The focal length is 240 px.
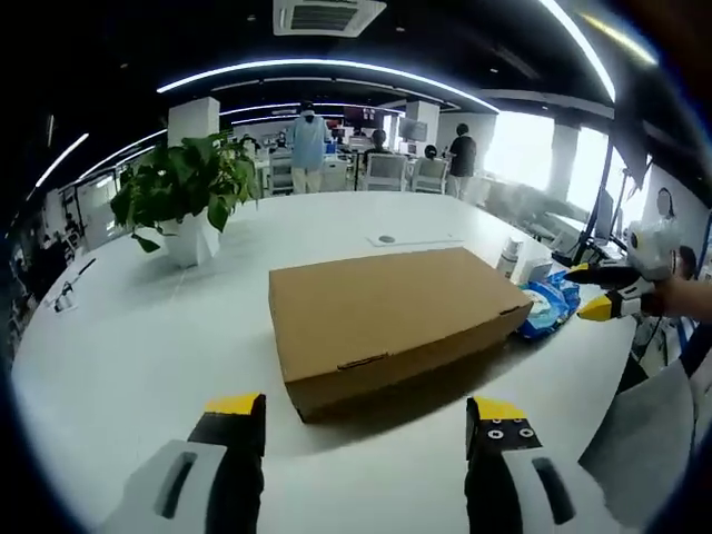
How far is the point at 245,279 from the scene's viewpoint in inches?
15.84

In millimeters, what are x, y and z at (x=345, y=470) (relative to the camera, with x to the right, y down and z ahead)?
(-20, 164, 167)

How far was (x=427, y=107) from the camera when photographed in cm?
424.8

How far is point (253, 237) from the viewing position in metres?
0.562

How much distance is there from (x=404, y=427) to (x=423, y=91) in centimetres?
579.8

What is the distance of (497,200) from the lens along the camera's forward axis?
11.928 ft

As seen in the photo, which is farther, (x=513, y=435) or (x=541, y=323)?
(x=541, y=323)

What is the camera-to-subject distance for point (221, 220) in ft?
1.190

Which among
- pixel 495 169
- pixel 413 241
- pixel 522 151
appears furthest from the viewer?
pixel 495 169

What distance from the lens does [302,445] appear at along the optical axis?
7.21 inches

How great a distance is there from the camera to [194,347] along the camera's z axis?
0.845 feet

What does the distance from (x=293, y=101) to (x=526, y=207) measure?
5.589 metres

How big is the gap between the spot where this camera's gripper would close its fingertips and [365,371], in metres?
0.050

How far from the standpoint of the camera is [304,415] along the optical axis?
210 millimetres

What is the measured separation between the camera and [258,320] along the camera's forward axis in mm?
319

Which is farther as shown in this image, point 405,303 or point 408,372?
point 405,303

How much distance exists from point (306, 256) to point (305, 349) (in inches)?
13.58

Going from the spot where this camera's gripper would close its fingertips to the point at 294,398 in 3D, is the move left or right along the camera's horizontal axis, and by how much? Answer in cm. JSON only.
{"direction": "left", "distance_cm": 5.3}

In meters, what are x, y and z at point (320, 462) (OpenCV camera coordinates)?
(-0.043, 0.159, 0.171)

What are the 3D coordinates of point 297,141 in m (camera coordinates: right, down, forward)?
(-0.751, -1.599, 2.091)

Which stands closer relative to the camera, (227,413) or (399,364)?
(227,413)

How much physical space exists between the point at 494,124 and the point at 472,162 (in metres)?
2.348

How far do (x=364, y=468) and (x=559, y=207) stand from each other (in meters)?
4.347

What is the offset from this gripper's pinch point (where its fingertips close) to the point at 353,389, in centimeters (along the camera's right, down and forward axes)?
(-0.9, 3.2, 5.8)

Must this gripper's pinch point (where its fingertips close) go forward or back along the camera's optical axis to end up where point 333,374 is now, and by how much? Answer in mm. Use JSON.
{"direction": "forward", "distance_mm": 37}

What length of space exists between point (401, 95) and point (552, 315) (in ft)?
19.725

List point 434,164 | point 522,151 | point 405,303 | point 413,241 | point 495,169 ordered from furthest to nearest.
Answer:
1. point 495,169
2. point 522,151
3. point 434,164
4. point 413,241
5. point 405,303
